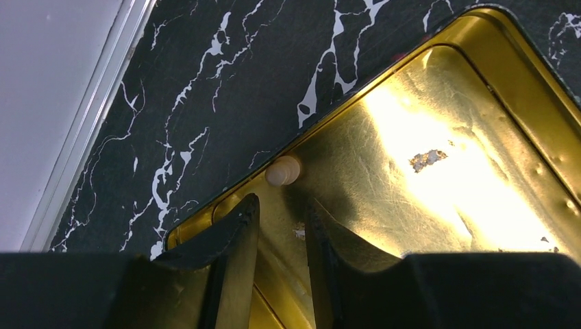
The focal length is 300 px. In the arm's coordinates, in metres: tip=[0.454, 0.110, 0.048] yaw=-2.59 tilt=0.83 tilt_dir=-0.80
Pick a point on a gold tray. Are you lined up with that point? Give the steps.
Gold tray: pixel (440, 160)
Spot straight below the gripper: (291, 194)
Error right in the image ≈ 0.079 m
Error up in the image ≈ 0.020 m
Image right, in the arm's axes = (cos(yaw), sin(yaw)) = (cos(-2.59), sin(-2.59)) = (-0.852, -0.524)
Image up, in the arm's axes = (-sin(yaw), cos(yaw)) = (0.524, -0.852)
Move = error right * image right + error up * image up = 0.079 * (-0.852, -0.524) + 0.020 * (0.524, -0.852) = (-0.057, -0.058) m
New position = tip + move = (0.454, 0.110) + (-0.057, -0.058) = (0.397, 0.052) m
Distance to move = sqrt((-0.057)^2 + (-0.058)^2) = 0.081 m
Lined up (within 0.02 m)? 0.081 >= 0.02, so no
